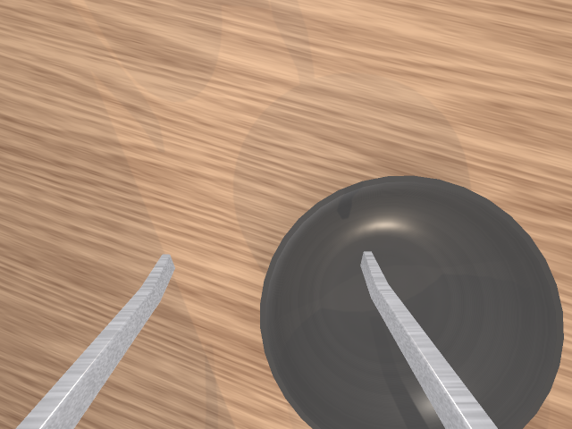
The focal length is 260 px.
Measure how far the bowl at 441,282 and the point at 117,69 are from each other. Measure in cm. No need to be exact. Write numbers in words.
Twenty-six centimetres.
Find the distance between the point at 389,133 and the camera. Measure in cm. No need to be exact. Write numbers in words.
Seventeen centimetres.
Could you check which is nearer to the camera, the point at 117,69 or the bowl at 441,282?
The bowl at 441,282.
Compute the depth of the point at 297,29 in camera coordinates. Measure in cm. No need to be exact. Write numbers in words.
Eighteen centimetres.
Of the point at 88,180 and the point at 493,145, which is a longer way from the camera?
The point at 88,180.
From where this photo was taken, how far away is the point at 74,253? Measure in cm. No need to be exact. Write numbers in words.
Nineteen centimetres.
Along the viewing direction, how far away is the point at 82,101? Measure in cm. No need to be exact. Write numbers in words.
Nineteen centimetres.
